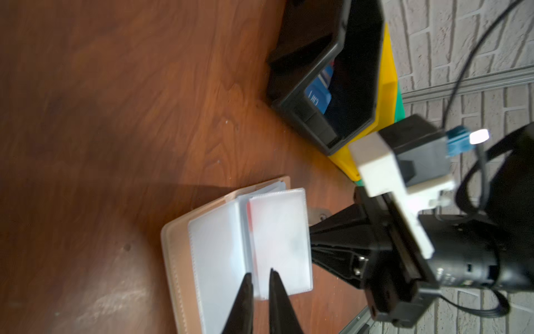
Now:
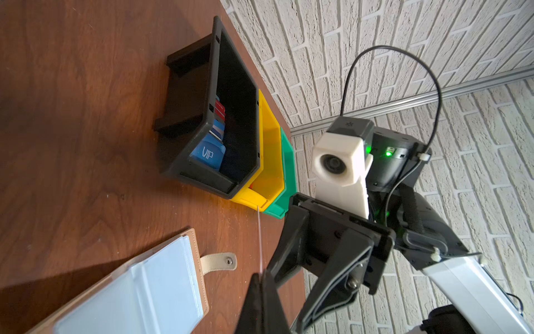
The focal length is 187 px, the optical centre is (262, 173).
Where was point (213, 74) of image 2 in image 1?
out of view
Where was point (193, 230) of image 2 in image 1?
[288, 177]
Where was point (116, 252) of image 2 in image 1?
[229, 177]
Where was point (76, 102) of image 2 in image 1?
[210, 20]
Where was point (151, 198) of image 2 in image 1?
[259, 135]
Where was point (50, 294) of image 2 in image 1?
[184, 195]
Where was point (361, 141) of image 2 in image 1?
moved
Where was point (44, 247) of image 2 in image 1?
[182, 153]
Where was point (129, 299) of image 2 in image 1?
[236, 223]
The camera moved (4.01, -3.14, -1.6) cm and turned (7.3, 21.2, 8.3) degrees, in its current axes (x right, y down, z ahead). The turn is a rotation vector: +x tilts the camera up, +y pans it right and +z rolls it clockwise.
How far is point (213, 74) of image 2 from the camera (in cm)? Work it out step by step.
Same point in image 1: out of view, so can't triangulate
Depth ≈ 19.7 cm
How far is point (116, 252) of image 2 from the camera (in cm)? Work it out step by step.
Same point in image 1: (229, 177)
Lens distortion: small, but non-square pixels can throw off triangulation
Depth ≈ 16.3 cm
